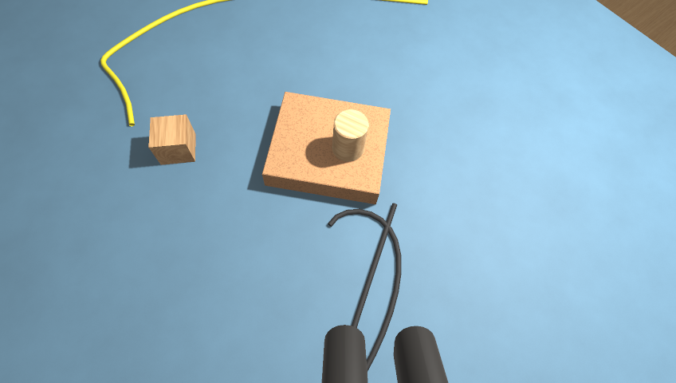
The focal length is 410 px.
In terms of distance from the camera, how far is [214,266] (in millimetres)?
394

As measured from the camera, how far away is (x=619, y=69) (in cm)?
52.6

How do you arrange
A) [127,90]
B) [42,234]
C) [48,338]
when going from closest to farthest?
[48,338] → [42,234] → [127,90]

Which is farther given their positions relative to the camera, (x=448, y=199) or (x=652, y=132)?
(x=652, y=132)

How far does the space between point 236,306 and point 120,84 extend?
0.956 ft

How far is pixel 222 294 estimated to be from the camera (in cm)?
38.3

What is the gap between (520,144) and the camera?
47.0 cm

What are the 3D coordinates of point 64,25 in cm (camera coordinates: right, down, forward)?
(-34.0, -20.6, 51.2)

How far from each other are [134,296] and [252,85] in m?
0.26

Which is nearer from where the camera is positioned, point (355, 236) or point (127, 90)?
point (355, 236)

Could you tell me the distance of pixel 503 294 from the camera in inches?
15.57

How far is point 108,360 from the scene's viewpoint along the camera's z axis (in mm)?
355

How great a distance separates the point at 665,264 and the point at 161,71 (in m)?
0.59

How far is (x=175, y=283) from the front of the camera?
38.5 cm

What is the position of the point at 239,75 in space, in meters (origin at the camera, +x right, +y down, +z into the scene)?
(-0.118, -0.139, 0.493)

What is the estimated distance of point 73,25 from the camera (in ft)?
1.69

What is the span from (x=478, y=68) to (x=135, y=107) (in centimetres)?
41.3

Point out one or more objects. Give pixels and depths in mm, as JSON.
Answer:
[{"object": "cube", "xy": [172, 140], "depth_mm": 409}, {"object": "cylinder", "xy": [349, 135], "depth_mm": 378}, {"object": "box", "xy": [314, 155], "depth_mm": 419}]
